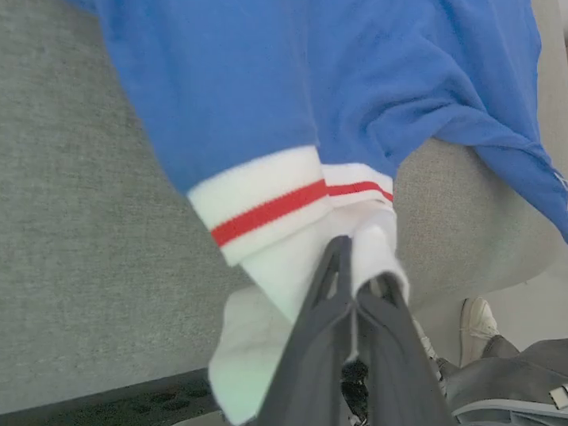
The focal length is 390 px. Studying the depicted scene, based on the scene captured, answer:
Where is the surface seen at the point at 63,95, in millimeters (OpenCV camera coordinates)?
(-70, -38, 143)

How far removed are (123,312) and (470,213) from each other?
0.260 m

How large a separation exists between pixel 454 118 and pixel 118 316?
8.64 inches

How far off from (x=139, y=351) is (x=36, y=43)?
10.9 cm

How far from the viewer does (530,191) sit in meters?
0.309

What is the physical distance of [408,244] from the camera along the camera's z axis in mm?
253

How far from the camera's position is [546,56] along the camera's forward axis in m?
0.444

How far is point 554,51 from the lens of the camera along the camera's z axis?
0.476 m

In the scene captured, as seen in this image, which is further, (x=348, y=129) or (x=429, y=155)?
(x=429, y=155)

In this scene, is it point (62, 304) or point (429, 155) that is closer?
point (62, 304)

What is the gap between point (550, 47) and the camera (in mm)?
465

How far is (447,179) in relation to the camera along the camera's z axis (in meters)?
0.279

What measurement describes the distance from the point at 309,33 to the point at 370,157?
6.7cm

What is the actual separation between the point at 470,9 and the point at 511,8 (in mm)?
135

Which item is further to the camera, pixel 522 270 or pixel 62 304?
pixel 522 270

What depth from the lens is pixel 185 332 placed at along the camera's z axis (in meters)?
0.167

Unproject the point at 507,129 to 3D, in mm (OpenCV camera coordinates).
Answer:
(166, -64, 267)

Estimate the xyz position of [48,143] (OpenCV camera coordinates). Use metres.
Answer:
(-0.073, -0.022, 0.140)

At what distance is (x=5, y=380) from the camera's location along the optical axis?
0.436 feet

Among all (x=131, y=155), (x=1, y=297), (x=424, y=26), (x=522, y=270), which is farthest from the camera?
(x=522, y=270)

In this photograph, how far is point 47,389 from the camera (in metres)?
0.140

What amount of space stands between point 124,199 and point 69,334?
0.157 ft

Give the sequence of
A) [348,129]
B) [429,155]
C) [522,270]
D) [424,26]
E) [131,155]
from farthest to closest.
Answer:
[522,270], [429,155], [424,26], [348,129], [131,155]
